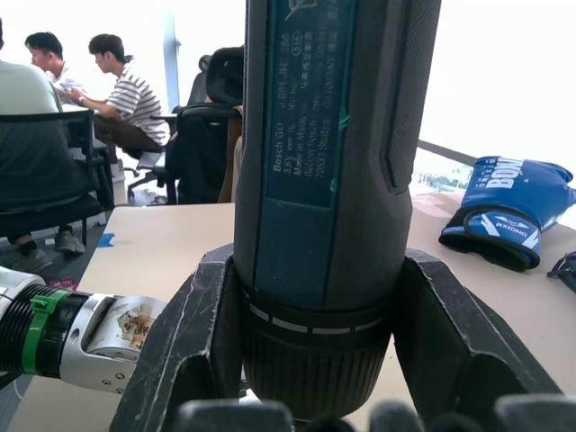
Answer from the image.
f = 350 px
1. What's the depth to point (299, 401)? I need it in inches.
3.2 in or so.
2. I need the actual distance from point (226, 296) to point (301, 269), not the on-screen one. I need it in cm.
I get 1.5 cm.
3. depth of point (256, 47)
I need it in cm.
Its depth is about 6.1 cm.
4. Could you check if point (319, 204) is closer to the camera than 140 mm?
Yes
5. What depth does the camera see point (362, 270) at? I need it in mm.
That's 67 mm.
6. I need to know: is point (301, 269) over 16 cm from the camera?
No
